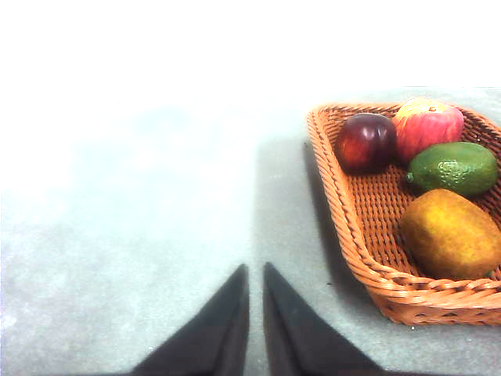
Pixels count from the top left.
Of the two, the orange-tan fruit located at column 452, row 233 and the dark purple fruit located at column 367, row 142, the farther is the dark purple fruit.
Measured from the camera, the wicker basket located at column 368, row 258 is 20.7cm away.
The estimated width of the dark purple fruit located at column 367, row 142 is 6.1cm.
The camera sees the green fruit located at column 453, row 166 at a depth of 31.9cm.
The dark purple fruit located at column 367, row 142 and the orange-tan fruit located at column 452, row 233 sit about 13.9cm from each other.
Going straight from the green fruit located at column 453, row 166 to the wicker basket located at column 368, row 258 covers 16.9cm.
